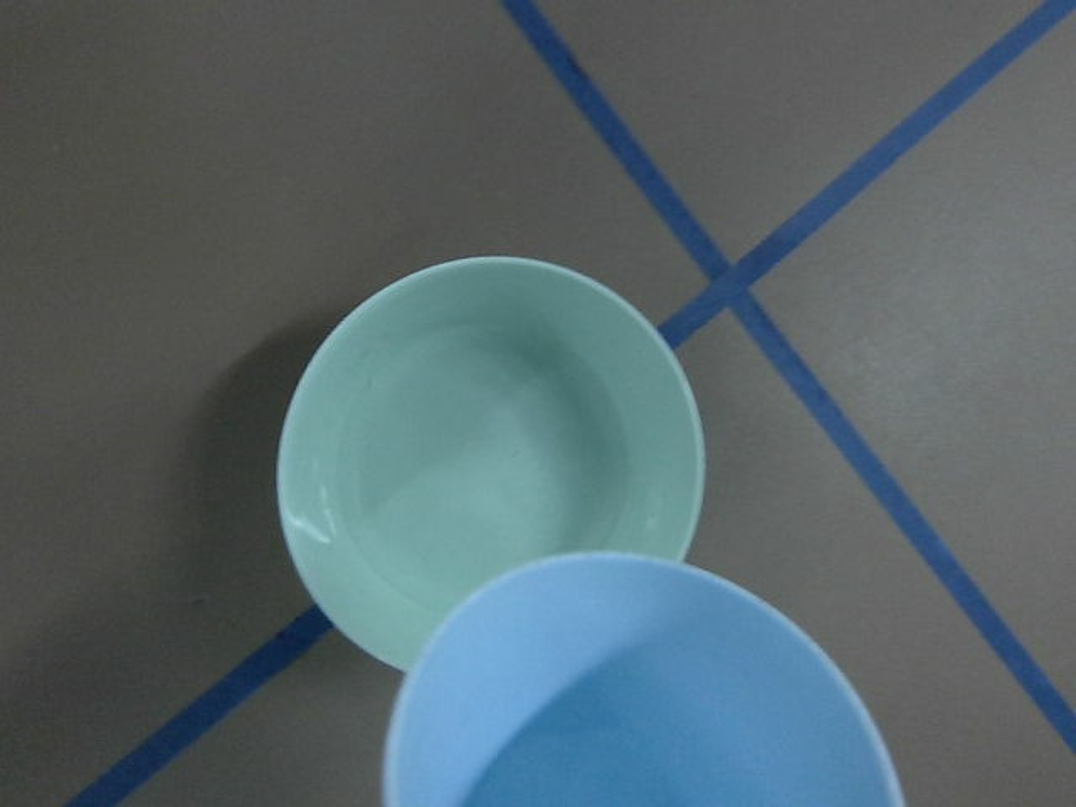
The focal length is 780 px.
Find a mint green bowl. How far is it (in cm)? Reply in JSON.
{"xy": [495, 419], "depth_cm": 25.9}
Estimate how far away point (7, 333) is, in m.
0.243
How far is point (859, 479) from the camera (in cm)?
28.2
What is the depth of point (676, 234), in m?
0.279
